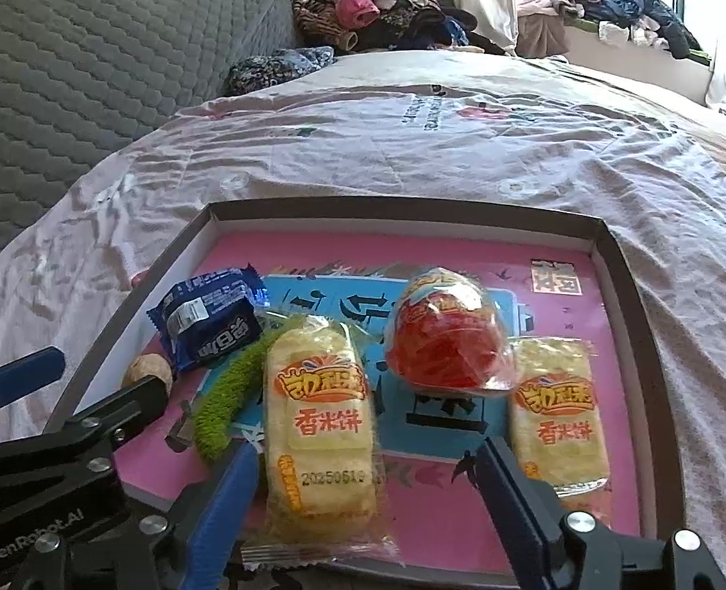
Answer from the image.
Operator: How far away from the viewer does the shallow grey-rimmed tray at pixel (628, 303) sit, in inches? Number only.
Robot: 7.4
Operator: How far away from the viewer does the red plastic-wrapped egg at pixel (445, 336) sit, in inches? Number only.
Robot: 5.9
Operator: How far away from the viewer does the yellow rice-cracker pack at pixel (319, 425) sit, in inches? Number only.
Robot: 5.1
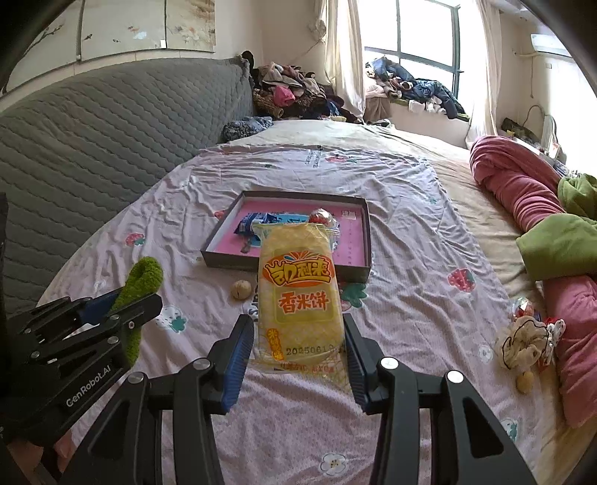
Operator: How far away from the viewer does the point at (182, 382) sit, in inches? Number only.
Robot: 2.4
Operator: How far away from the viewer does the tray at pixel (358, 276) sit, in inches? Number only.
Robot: 14.4
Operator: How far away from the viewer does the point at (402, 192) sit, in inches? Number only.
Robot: 22.8
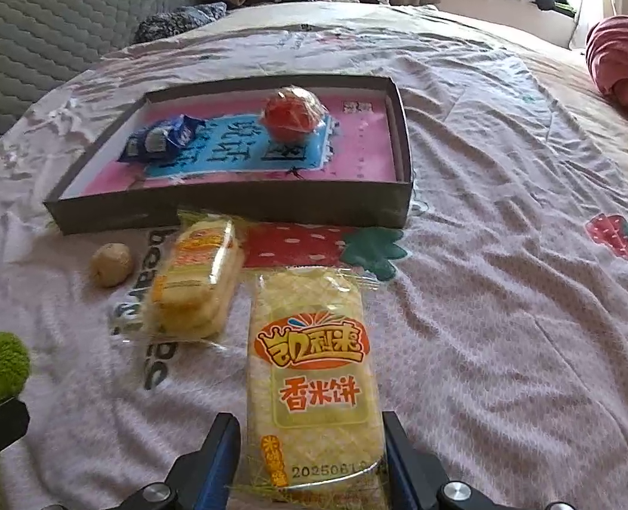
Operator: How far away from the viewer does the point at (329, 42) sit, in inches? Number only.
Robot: 24.3
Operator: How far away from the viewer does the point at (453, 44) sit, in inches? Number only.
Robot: 26.1
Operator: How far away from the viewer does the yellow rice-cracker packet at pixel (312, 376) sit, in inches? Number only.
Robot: 4.1
